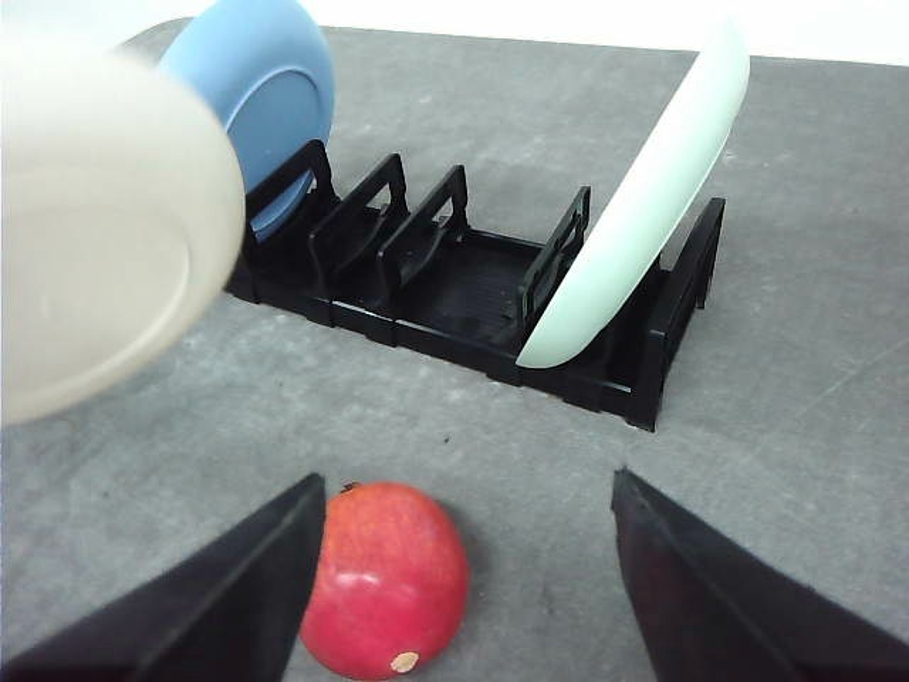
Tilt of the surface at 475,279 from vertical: 89 degrees
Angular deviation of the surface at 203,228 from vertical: 3 degrees
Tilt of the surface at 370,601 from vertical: 50 degrees
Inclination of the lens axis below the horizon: 46 degrees
